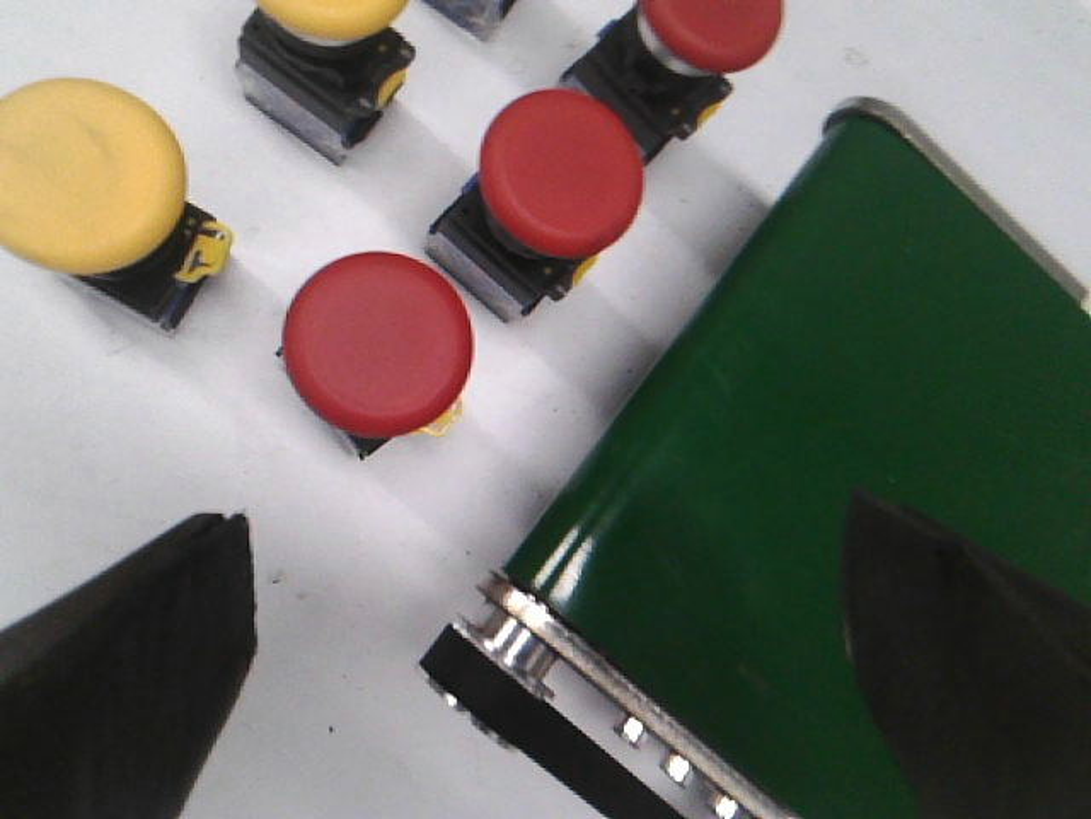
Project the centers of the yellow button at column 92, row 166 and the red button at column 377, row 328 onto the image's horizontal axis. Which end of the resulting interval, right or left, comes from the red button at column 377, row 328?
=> Right
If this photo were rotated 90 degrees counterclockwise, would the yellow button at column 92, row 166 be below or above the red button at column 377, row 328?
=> Below
